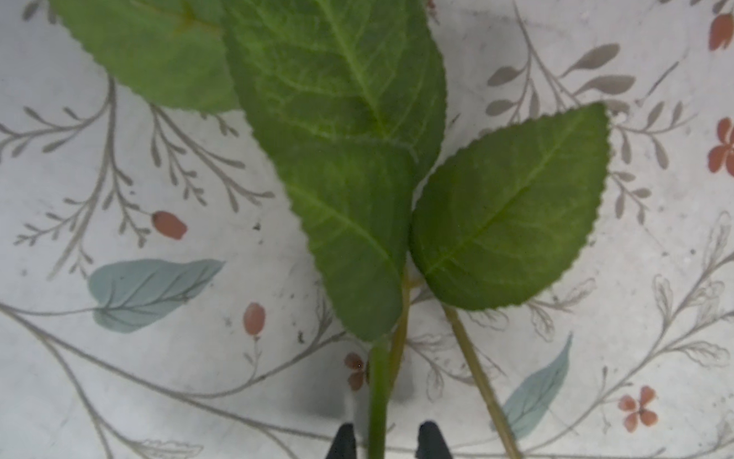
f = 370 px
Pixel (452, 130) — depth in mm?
Approximately 99 millimeters.
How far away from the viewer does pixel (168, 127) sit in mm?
Close to 95 millimeters.
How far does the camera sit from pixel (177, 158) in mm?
Estimated at 95 millimeters.
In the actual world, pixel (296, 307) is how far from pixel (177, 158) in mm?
My estimate is 46 millimeters.
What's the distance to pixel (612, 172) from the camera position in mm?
Maybe 103 millimeters.
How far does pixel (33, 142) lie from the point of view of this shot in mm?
The camera is 93 millimeters from pixel (33, 142).
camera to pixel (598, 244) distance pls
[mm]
About 105 millimeters.
